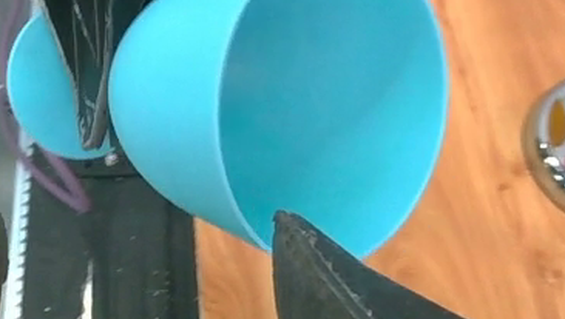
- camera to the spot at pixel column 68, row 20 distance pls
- Close to 10.6 in.
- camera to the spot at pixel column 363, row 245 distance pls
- Close to 7.5 in.
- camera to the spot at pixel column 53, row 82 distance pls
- Close to 11.0 in.
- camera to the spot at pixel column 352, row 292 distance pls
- Close to 3.9 in.
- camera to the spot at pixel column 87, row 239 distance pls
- Close to 20.7 in.
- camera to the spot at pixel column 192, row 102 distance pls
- Close to 6.0 in.
